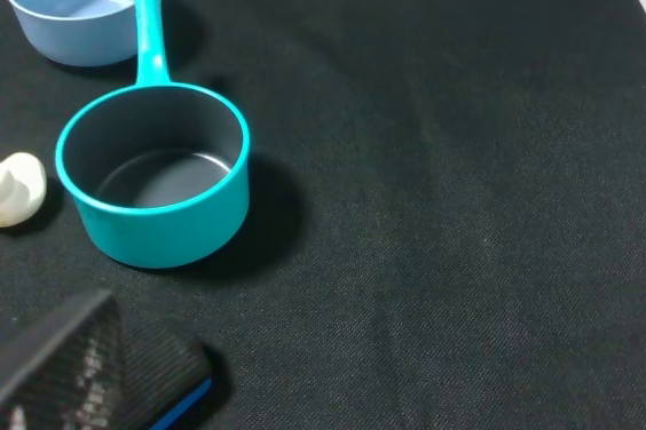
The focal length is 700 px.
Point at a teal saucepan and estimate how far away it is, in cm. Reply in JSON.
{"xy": [151, 156], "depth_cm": 49.6}
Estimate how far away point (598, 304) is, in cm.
44.1
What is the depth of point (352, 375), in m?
0.397
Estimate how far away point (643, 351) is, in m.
0.421
